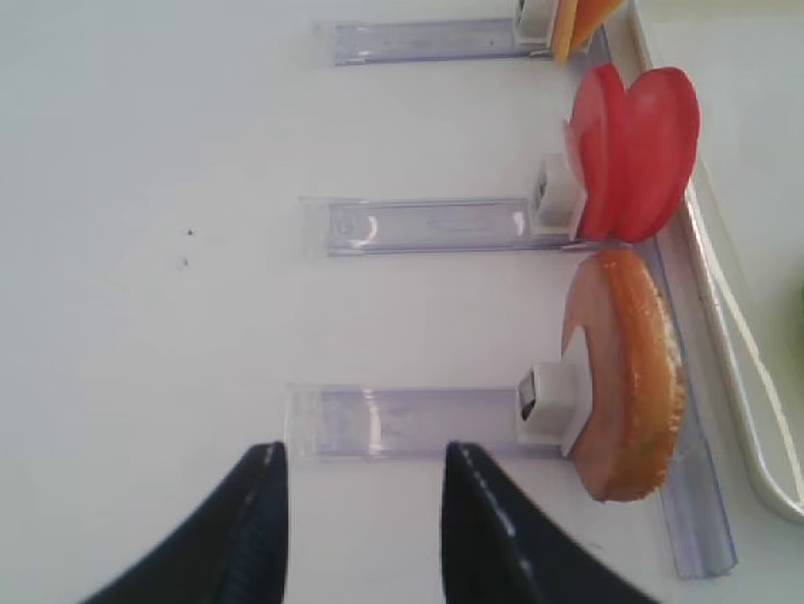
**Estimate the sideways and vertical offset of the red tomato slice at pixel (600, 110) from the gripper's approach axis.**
Right by 10.8 centimetres; up by 3.9 centimetres.

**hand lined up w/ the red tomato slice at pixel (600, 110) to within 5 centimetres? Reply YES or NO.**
NO.

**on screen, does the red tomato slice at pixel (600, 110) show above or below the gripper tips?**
Above.

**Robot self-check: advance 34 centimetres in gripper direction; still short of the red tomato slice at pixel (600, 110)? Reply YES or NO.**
NO.

